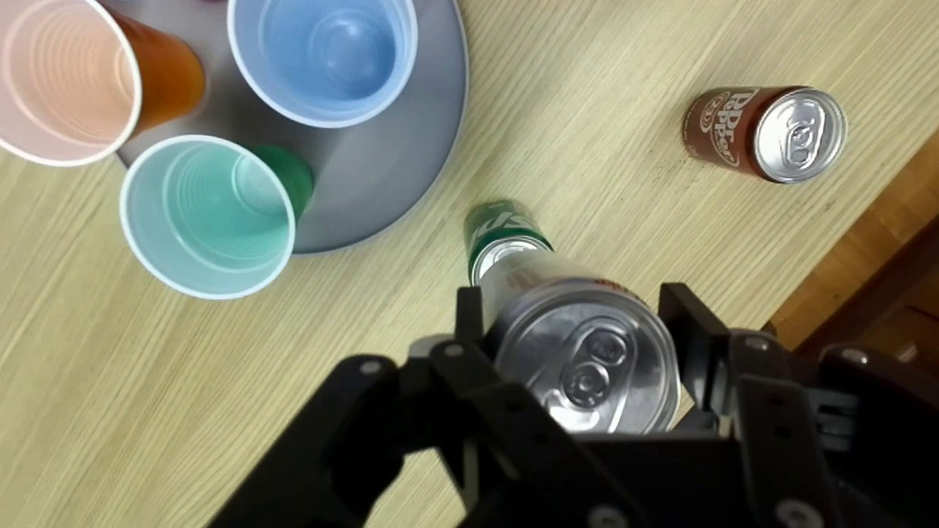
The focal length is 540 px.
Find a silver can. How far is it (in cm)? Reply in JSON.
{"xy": [582, 338], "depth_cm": 14.7}
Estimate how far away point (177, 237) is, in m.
0.32
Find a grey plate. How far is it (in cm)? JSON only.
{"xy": [376, 160], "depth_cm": 40.6}
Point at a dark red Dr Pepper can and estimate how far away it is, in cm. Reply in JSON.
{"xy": [767, 133], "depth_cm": 31.1}
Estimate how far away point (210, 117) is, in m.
0.39
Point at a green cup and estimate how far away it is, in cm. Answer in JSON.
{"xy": [216, 193], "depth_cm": 35.5}
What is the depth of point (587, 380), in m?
0.15
